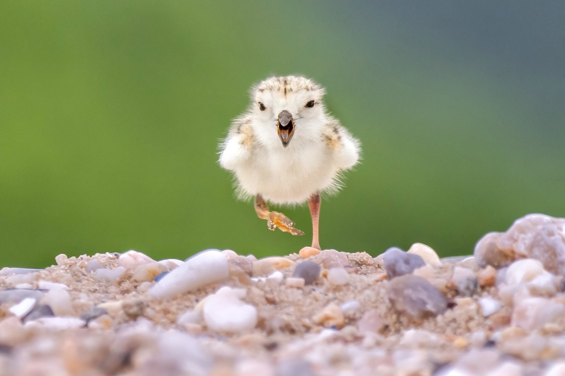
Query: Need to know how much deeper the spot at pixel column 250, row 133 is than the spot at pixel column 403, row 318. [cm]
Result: 13.3 cm.
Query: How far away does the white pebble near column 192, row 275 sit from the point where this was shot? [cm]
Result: 27.9 cm.
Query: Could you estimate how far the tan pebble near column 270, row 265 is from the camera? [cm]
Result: 30.7 cm.
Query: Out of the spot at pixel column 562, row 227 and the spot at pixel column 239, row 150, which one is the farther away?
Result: The spot at pixel column 239, row 150.
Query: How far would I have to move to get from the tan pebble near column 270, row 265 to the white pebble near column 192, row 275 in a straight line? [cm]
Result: 3.7 cm.
